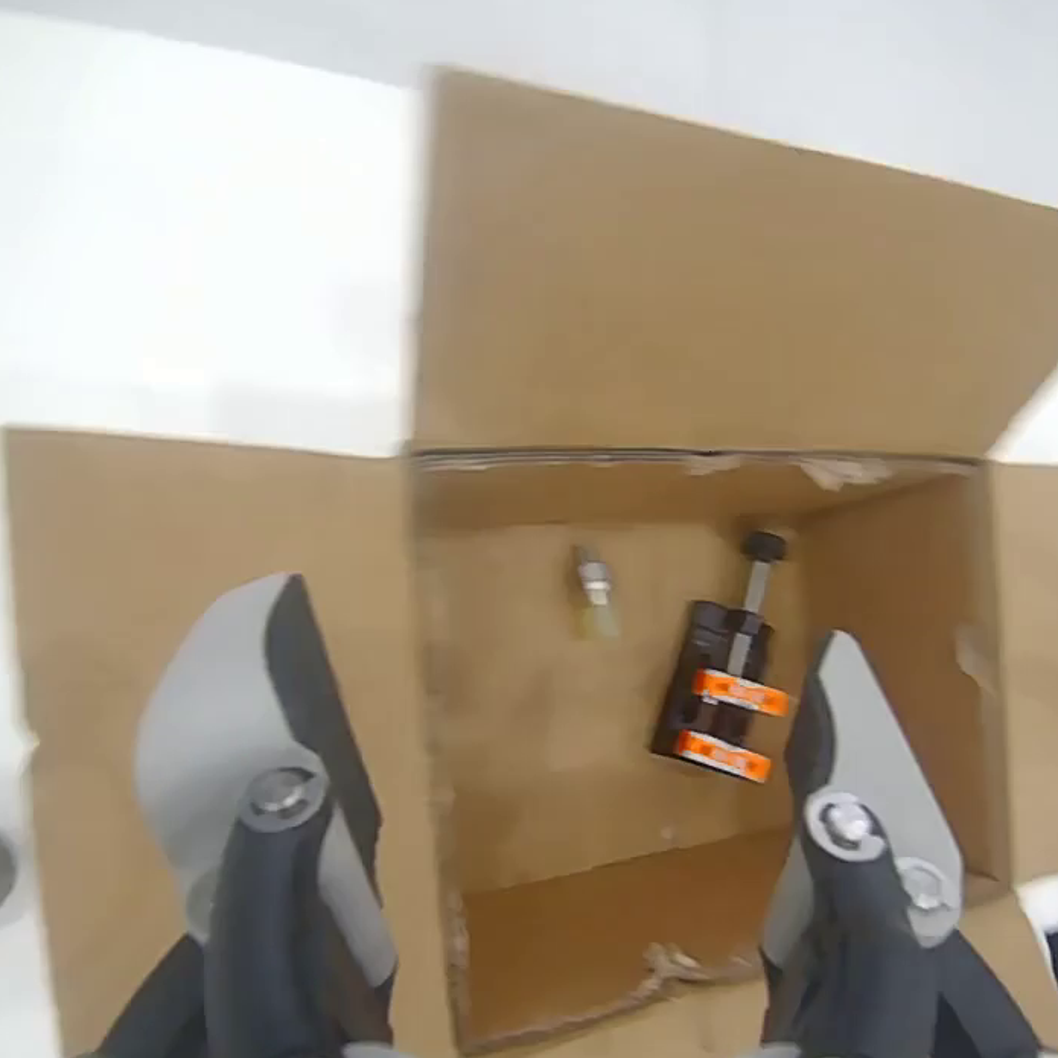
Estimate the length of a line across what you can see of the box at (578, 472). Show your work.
Physical span ≈ 32.4 cm
Edges: (572, 98), (589, 1022)
Span in pixels = sqrt((589 - 572)^2 + (1022 - 98)^2) = 924 px
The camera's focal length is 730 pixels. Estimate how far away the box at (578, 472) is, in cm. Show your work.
Distance from the camera = focal length * physical span / span in pixels = 730 * 32.4 / 924 = 25.6 cm
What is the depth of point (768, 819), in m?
0.513
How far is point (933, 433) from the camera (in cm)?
34.7
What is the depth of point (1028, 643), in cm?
38.6
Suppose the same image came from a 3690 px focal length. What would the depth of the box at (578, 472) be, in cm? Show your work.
Distance from the camera = focal length * physical span / span in pixels = 3690 * 32.4 / 924 = 129.4 cm
